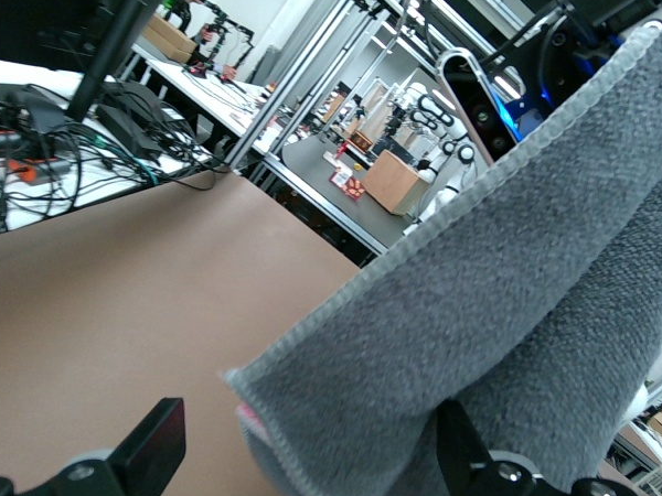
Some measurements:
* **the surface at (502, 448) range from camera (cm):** 14.3
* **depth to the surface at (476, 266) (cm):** 13.2
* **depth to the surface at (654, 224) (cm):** 15.1
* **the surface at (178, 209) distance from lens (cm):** 102.1
